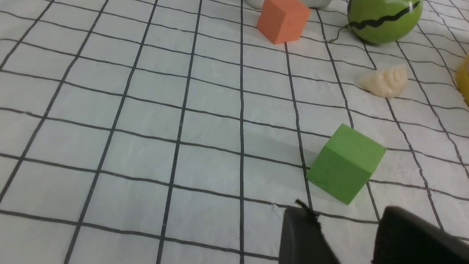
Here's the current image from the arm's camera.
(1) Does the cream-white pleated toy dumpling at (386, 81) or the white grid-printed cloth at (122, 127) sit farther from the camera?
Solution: the cream-white pleated toy dumpling
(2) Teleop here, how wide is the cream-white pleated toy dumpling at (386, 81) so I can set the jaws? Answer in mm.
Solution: about 27 mm
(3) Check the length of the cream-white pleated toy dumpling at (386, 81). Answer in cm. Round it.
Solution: about 4 cm
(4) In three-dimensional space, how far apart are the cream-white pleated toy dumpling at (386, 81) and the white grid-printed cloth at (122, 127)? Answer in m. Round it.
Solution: about 0.26 m
